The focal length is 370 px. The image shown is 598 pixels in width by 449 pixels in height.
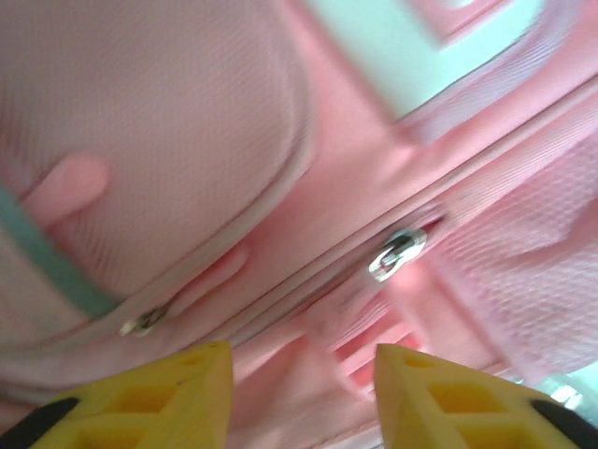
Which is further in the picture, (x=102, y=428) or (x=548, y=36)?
(x=548, y=36)

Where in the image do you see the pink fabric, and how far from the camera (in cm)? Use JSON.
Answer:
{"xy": [308, 309], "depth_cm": 12.2}

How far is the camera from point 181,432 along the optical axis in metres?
0.06

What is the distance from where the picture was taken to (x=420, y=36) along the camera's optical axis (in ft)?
0.34

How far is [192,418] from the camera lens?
0.06m

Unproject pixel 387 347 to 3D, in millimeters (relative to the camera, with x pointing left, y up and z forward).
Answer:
(-21, -28, 86)

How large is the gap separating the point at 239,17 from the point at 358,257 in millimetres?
78

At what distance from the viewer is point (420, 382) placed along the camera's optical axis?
70 mm

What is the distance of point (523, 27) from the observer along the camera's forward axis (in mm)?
100

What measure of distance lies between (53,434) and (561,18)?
0.477ft

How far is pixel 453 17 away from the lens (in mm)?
101

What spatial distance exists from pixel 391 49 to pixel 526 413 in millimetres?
93

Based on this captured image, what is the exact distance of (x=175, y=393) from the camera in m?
0.07

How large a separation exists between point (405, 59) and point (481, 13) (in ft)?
0.08

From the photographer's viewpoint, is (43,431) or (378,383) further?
(378,383)

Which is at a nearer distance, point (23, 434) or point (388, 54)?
point (23, 434)

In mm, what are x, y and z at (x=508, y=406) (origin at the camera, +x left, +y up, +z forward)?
(-36, -31, 62)

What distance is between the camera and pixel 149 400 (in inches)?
2.84
